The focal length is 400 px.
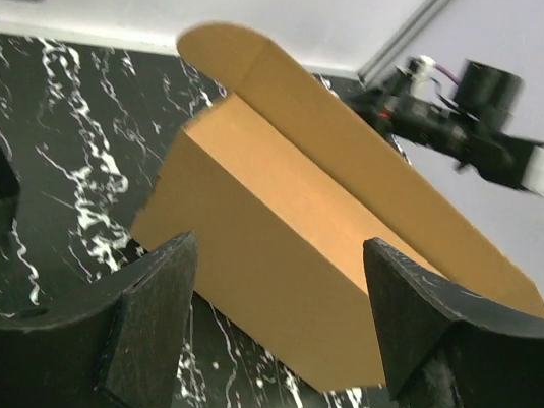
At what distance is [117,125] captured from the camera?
458 millimetres

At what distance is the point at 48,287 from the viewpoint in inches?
13.30

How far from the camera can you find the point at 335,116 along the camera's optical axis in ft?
0.878

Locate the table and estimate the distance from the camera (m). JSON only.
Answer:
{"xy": [62, 151], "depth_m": 0.406}

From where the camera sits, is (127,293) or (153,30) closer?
(127,293)

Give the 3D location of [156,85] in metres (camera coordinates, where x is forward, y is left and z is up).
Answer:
(0.521, 0.152, 0.155)

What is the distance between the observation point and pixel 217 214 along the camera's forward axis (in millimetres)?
296

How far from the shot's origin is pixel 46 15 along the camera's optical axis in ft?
1.536

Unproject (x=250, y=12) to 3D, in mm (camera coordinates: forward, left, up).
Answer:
(601, 33, 294)

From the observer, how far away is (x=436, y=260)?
0.303m

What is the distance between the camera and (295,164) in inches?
11.35

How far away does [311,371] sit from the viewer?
0.392 meters

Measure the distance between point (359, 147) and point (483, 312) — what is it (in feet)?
0.677

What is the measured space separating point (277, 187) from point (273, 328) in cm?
15.9

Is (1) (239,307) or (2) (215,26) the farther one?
(1) (239,307)

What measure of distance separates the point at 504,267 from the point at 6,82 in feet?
1.612

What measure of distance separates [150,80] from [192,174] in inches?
11.71

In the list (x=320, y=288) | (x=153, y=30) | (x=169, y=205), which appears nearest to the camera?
(x=320, y=288)
